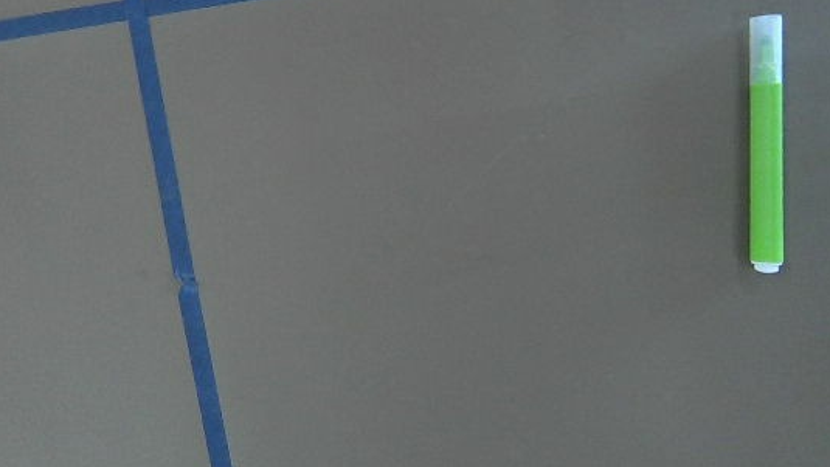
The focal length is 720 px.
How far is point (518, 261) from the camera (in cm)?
37.3
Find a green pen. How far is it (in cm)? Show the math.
Location: (765, 143)
Endpoints: (766, 16), (766, 273)
Apparent size = 273 - 16 = 257 px
Physical size: about 13.5 cm
Depth = focal length * physical size / apparent size = 720 * 13.5 / 257 = 37.8 cm
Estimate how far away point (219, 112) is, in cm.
35.7
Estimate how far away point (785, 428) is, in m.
0.388
